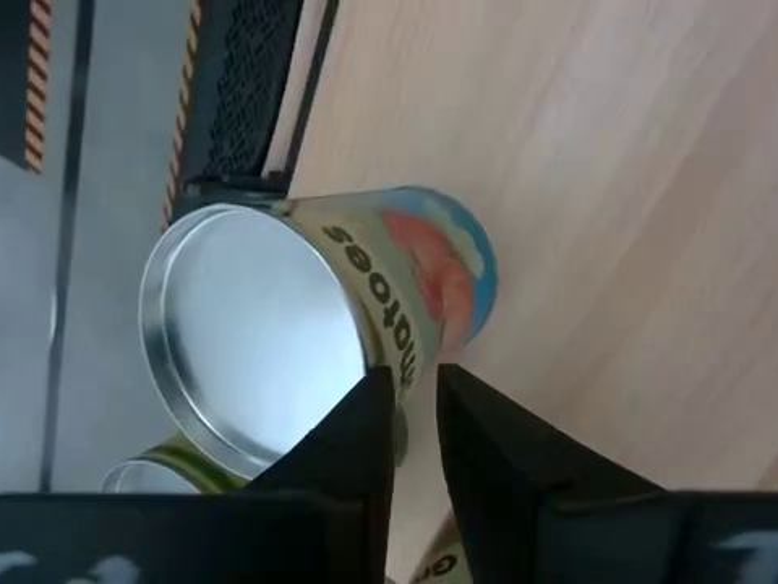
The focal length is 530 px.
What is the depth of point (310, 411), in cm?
13.7
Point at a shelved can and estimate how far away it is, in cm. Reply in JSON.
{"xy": [303, 291], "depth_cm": 12.8}
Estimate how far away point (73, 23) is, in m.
1.632
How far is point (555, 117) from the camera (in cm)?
16.9
